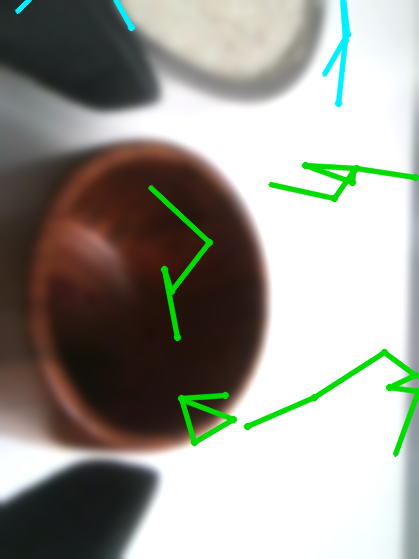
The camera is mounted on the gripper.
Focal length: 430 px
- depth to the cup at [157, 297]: 14cm
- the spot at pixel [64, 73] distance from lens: 9cm
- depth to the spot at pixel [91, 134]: 17cm
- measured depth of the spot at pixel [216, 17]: 19cm
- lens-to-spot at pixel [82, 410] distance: 8cm
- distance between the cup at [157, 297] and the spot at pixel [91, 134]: 8cm
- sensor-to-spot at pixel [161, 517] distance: 19cm
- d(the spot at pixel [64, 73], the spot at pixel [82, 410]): 7cm
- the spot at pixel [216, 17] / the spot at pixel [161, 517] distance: 22cm
